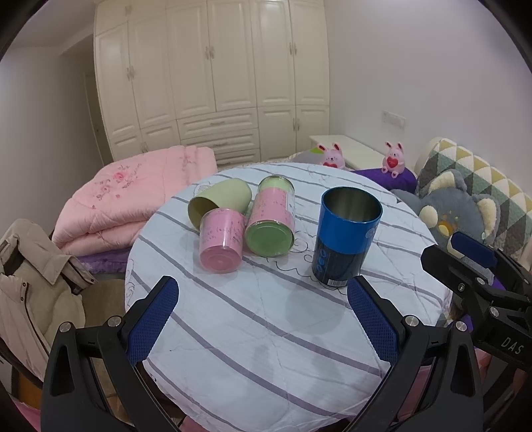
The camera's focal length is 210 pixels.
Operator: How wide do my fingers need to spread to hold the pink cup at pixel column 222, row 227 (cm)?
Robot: 5.6 centimeters
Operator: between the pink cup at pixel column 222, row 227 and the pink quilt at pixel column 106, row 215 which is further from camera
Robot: the pink quilt
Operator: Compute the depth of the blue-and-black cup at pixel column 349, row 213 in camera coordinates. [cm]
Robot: 22.8 centimeters
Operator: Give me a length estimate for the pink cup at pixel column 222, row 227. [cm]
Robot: 8.9 centimeters
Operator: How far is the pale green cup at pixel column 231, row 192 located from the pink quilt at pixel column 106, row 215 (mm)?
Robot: 753 millimeters
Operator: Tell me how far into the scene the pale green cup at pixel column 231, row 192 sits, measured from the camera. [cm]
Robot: 32.7 centimeters
